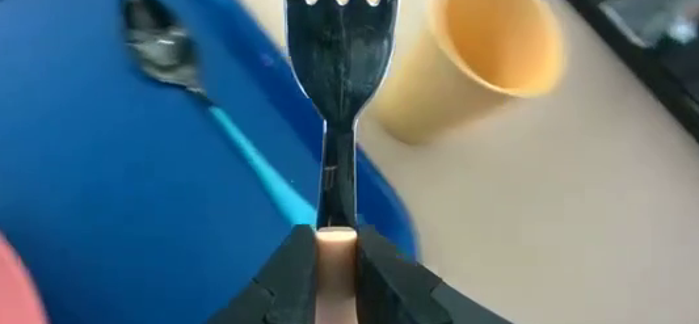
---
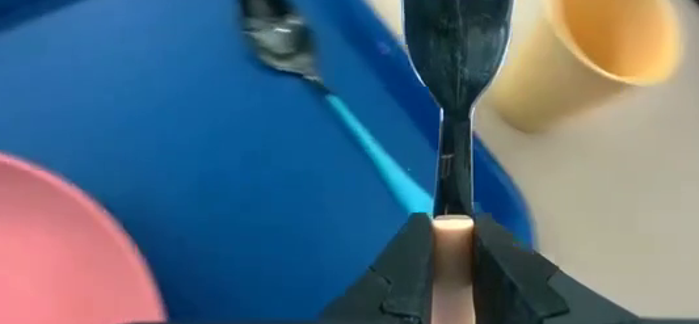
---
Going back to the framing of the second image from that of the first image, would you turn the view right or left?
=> left
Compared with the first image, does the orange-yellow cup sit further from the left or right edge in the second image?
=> left
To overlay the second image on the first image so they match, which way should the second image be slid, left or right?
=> left
